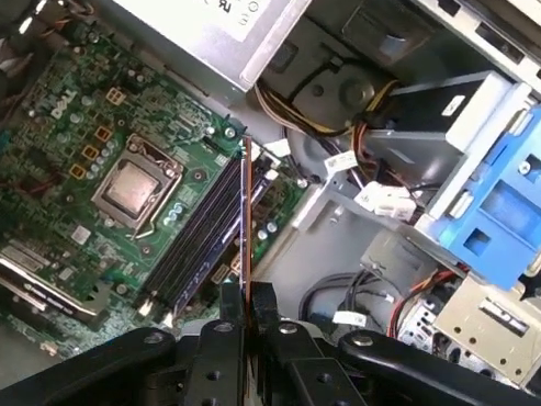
> how wide would u say the CPU socket is
Tell me briefly.
Side to side, the width of the CPU socket is about 5.0cm.
